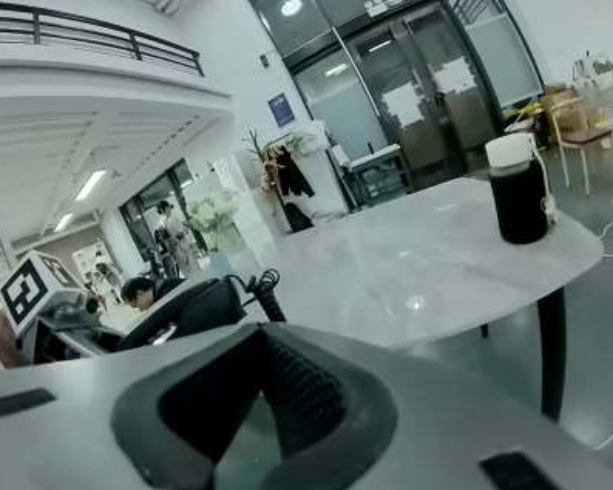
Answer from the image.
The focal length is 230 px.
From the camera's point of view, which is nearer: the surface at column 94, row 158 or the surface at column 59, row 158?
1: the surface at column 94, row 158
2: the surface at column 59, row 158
2
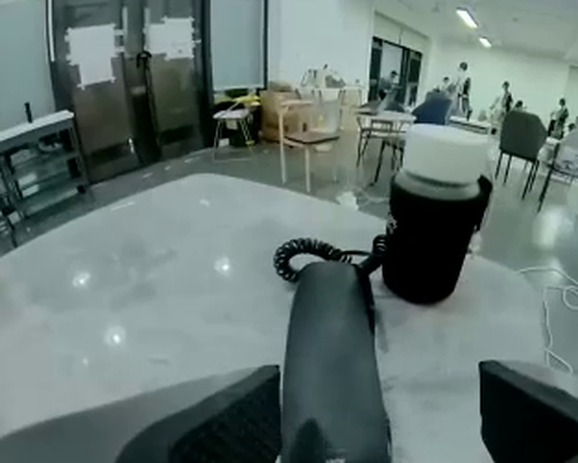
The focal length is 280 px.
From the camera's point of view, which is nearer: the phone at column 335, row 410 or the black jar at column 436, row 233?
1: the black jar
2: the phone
2
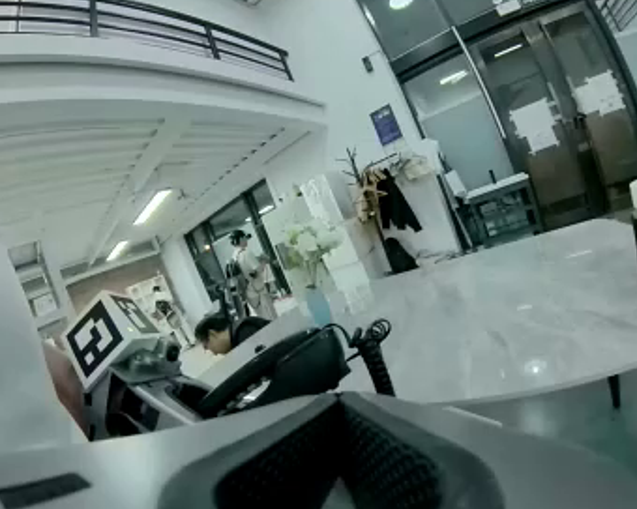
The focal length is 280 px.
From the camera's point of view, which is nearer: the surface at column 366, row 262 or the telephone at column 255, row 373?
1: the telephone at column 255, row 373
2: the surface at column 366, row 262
1
